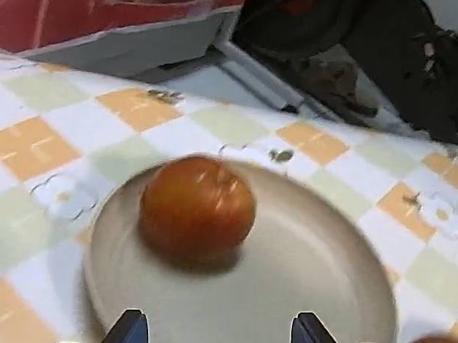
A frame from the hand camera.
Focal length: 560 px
**Question:** What's the grasp width for the red apple?
(A) 10 inches (B) 3 inches (C) 5 inches
**Answer:** (B)

**Question:** Estimate the camera's range to the red apple.
(A) 22 inches (B) 7 inches (C) 13 inches (D) 39 inches
**Answer:** (C)

**Question:** Next, the distance between the red apple located at (198, 209) and the beige plate located at (303, 286).
(A) 4 inches (B) 2 inches
**Answer:** (A)

